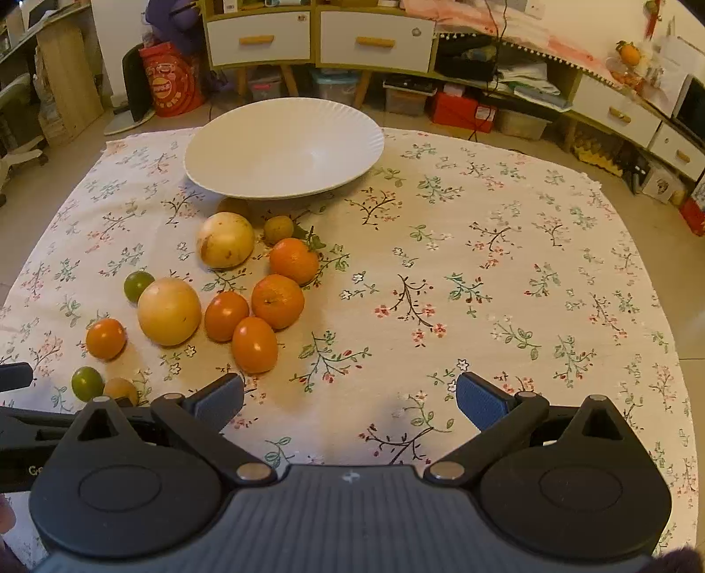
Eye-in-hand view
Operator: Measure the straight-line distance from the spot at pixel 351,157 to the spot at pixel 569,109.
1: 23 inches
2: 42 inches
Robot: 2
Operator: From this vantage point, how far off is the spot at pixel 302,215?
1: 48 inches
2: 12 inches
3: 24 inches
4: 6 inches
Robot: 2
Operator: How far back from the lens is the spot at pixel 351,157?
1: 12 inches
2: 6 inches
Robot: 1
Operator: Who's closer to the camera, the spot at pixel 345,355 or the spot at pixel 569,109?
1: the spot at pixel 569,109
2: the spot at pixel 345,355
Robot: 2
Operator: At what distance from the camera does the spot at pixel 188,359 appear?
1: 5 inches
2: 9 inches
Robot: 2
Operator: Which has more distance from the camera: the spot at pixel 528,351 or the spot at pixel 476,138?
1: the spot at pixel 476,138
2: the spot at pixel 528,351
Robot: 1
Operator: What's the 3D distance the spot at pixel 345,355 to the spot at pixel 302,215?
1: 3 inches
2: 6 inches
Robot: 2
